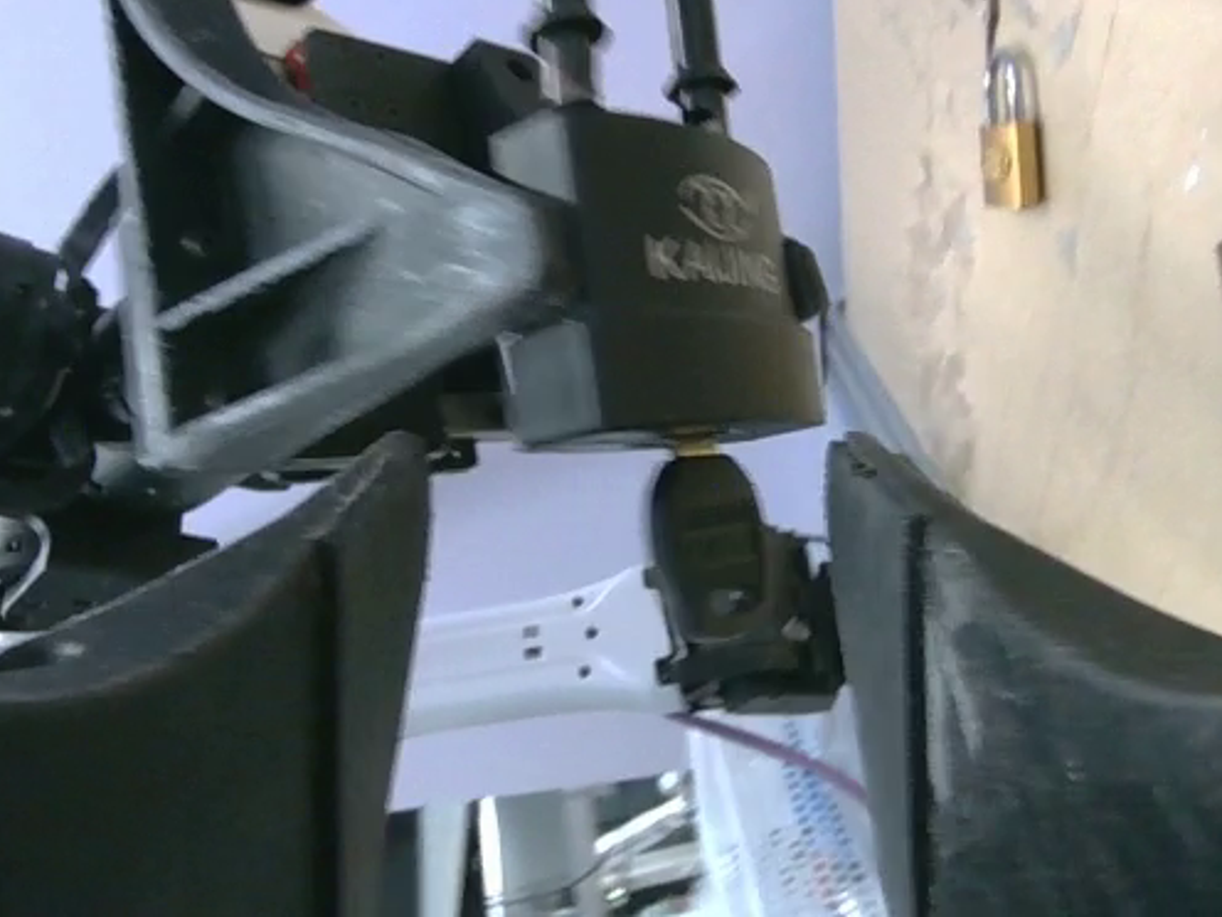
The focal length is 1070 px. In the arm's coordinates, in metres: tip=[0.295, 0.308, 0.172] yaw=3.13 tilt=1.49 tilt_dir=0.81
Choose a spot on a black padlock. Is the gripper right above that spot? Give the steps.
Black padlock: at (676, 361)
Where the gripper would land: (669, 447)
Gap right in the picture ~ -0.012 m
Gap up in the picture ~ -0.002 m
Picture right, in the arm's axes = (cos(yaw), sin(yaw)) = (cos(3.13), sin(3.13)) = (-1.000, 0.012)
Picture up, in the arm's axes = (-sin(yaw), cos(yaw)) = (-0.012, -1.000)
Move = gap right * picture right + gap up * picture up = -0.012 * (-1.000, 0.012) + (-0.002) * (-0.012, -1.000) = (0.012, 0.002) m
Goal = tip + move = (0.295, 0.308) + (0.012, 0.002) = (0.307, 0.310) m
Length of the move = sqrt(0.012**2 + 0.002**2) = 0.012 m
Lined up (within 0.02 m)? 0.012 < 0.02, so yes
